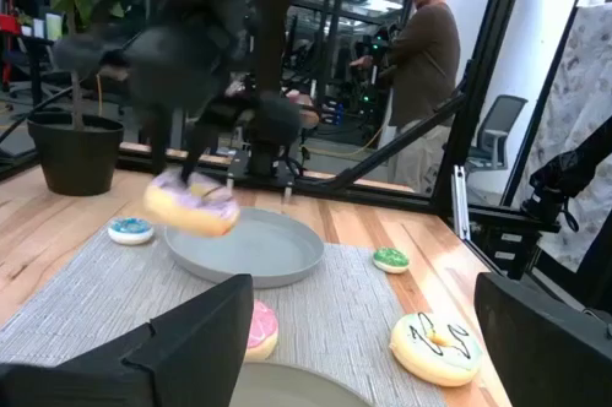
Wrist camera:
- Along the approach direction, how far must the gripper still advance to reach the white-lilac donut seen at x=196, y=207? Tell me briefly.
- 21.5 centimetres more.
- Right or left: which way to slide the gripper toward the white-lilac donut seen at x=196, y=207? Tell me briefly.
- Confirmed: left.
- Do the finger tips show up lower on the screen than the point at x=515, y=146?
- Yes.
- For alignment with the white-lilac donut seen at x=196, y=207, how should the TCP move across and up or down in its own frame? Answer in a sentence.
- Go 12.2 centimetres to the left and 4.2 centimetres down.
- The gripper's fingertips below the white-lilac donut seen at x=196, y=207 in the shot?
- Yes.
